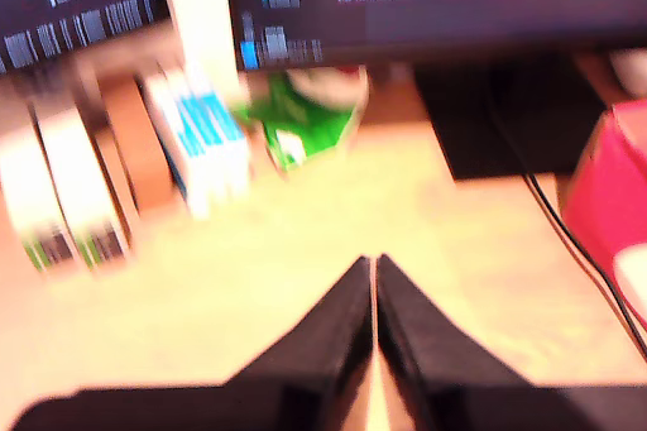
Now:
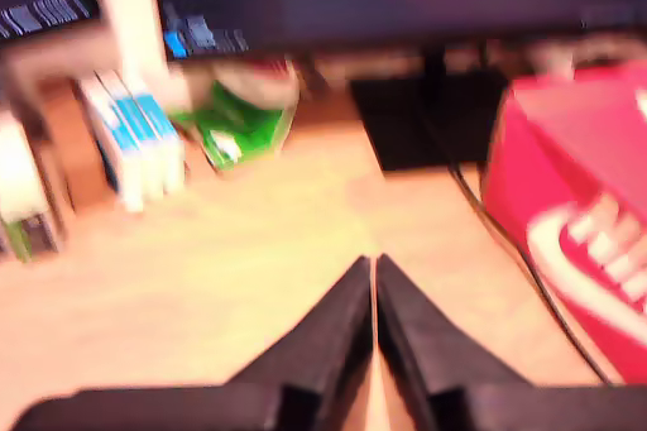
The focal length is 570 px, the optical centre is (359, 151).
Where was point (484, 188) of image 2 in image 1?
[565, 205]
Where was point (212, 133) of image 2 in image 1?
[278, 133]
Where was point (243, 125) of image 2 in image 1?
[308, 125]
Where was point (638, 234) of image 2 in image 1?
out of view
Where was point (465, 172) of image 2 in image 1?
[542, 183]
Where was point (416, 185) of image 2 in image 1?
[491, 197]
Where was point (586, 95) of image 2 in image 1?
out of view
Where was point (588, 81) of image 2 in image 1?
out of view
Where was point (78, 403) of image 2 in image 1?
on the gripper
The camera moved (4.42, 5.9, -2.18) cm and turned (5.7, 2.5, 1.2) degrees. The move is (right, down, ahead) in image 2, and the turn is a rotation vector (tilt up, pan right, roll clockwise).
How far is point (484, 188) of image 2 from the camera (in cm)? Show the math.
In image 1: (565, 205)
Lens distortion: small
Without the rotation = (565, 205) rotated by (-5.7, -2.5, -1.2) degrees = (542, 258)
Parallax in y = 258 - 188 = 70 px
Pixels from centre = 258 - 151 = 107 px
Depth = (focal length * move down - pixels from centre * move ahead) / parallax = (570 * 5.9 - 107 * (-2.18)) / 70 = (3363 - (-233.26)) / 70 = 3596.26 / 70 = 51.4 cm
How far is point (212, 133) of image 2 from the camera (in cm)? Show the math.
In image 1: (278, 133)
Lens distortion: small
Without the rotation = (278, 133) rotated by (-5.7, -2.5, -1.2) degrees = (252, 192)
Parallax in y = 192 - 133 = 59 px
Pixels from centre = 192 - 151 = 41 px
Depth = (focal length * move down - pixels from centre * move ahead) / parallax = (570 * 5.9 - 41 * (-2.18)) / 59 = (3363 - (-89.38)) / 59 = 3452.38 / 59 = 58.5 cm
